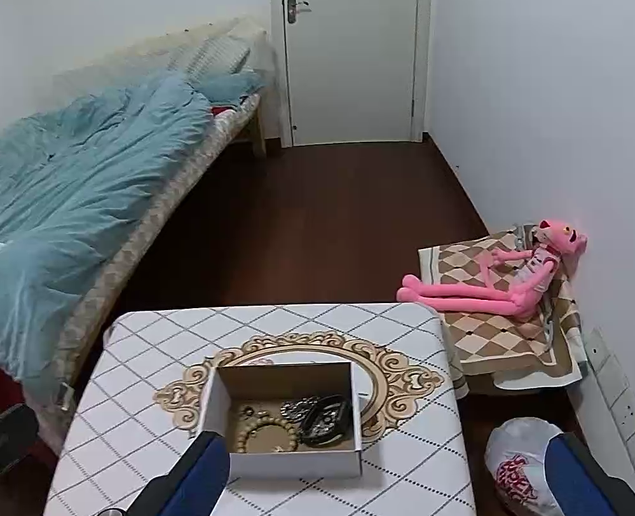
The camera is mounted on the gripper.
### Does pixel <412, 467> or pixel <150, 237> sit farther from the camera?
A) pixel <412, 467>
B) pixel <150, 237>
B

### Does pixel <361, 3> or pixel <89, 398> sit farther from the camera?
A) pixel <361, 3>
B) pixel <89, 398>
A

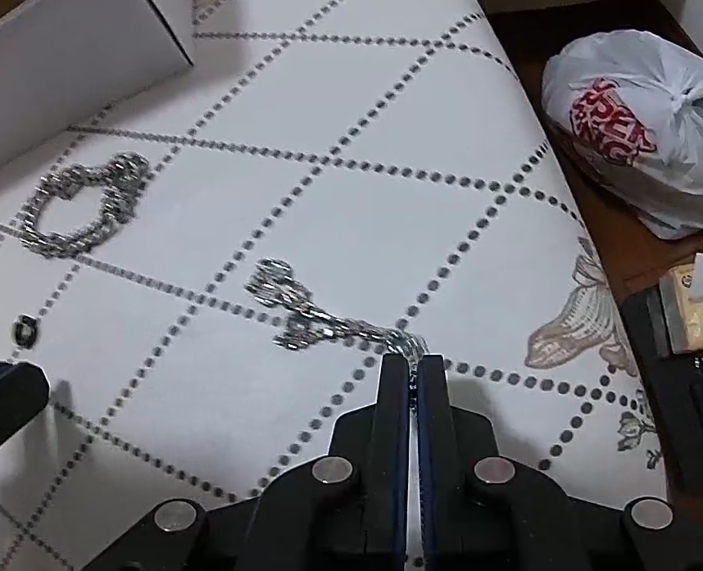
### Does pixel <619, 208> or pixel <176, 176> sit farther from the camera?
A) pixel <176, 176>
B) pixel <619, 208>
B

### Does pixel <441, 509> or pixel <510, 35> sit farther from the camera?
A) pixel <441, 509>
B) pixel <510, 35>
B

